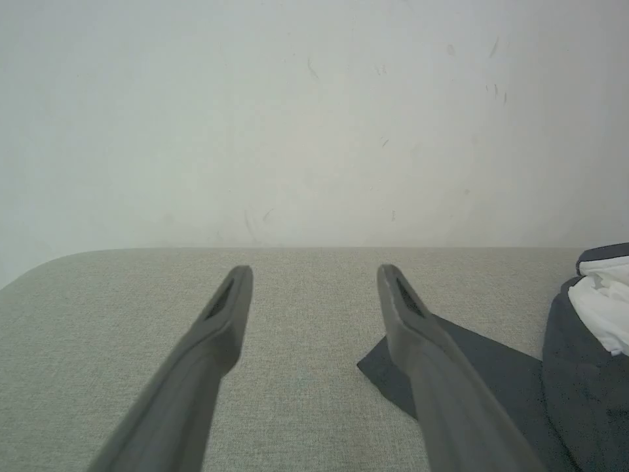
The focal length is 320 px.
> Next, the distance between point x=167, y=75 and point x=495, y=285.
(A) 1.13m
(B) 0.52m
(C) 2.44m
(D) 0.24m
(B)
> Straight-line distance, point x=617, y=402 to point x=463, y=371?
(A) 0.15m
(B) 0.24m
(B)
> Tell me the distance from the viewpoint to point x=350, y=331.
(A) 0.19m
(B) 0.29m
(B)
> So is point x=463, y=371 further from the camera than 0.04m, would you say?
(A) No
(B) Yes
(B)
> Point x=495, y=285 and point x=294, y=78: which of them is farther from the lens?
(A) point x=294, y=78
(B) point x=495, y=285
(A)
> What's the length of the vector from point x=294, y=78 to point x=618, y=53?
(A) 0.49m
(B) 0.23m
(A)
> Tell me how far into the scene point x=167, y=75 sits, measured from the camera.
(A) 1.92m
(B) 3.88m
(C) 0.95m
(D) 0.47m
(D)
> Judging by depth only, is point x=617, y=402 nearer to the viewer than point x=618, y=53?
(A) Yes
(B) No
(A)
